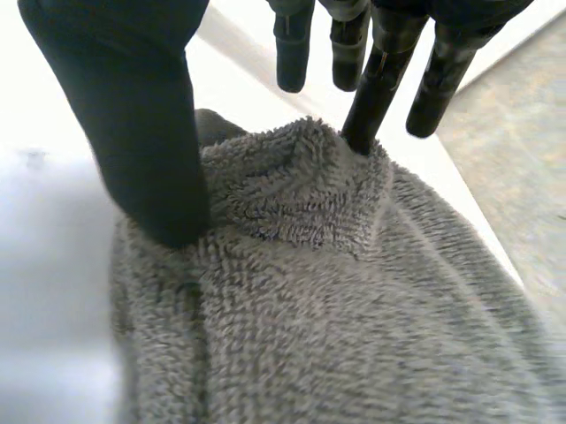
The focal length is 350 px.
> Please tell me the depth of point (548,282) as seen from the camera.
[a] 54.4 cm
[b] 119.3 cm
[a] 54.4 cm
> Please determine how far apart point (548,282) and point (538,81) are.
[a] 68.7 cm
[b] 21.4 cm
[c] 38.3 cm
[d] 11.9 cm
[c] 38.3 cm
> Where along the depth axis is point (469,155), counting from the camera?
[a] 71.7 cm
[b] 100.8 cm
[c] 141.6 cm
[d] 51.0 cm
[a] 71.7 cm
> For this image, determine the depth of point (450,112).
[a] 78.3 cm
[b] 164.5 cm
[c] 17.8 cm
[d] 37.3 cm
[a] 78.3 cm
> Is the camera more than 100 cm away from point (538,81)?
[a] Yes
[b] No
[b] No
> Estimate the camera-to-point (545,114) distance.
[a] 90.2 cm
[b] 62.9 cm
[b] 62.9 cm
